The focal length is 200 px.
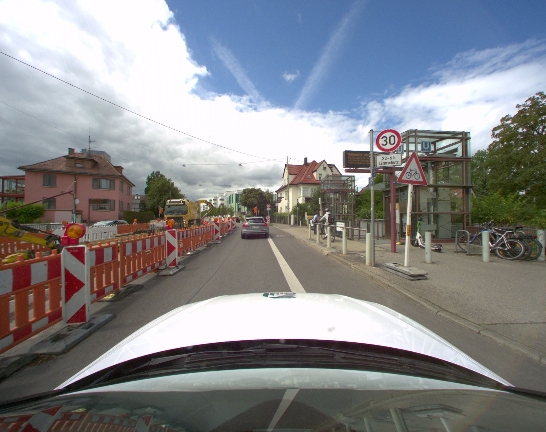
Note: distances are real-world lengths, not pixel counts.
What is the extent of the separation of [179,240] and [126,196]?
3434cm

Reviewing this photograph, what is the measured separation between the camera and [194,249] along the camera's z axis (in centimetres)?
861

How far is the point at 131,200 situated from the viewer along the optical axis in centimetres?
3995

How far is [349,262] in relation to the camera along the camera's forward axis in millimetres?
5710

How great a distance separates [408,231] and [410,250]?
390 cm

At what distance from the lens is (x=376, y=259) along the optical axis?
238 inches

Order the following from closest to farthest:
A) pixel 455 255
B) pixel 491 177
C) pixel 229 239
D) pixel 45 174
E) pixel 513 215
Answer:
pixel 455 255 < pixel 513 215 < pixel 229 239 < pixel 45 174 < pixel 491 177

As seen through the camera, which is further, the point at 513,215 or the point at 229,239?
the point at 229,239

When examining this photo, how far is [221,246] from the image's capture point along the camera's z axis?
407 inches

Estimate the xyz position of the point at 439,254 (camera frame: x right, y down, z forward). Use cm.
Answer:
(530, 127, 666)

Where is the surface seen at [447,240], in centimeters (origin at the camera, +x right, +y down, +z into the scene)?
(749, 110, 894)

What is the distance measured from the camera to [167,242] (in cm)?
622

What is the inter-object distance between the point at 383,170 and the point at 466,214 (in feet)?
17.7

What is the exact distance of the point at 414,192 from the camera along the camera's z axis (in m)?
9.16

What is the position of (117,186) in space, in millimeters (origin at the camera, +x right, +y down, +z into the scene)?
(-22416, -3934, 28717)

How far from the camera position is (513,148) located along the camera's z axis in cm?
2547

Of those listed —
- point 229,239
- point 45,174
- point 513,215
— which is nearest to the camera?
point 513,215

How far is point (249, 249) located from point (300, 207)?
20.6 metres

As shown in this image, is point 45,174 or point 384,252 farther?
point 45,174

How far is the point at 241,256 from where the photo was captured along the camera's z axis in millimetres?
7566

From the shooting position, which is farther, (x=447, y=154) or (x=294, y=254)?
(x=447, y=154)

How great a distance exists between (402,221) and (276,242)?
6135 millimetres

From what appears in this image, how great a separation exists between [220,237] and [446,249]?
1056 centimetres
